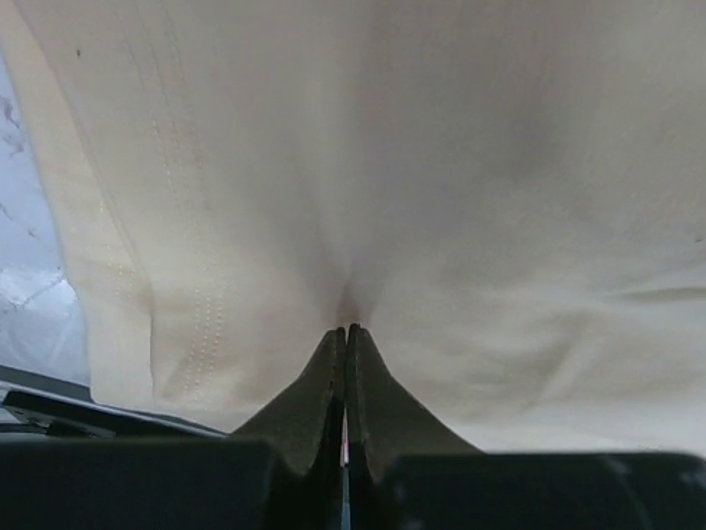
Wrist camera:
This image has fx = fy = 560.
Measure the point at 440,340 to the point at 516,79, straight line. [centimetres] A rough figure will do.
9 centimetres
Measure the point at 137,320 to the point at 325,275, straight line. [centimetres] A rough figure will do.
9 centimetres
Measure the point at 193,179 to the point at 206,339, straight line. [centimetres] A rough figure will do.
8 centimetres
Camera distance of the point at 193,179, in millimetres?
126 millimetres
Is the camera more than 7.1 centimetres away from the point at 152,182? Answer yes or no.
yes
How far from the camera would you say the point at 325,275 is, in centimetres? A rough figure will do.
15 centimetres
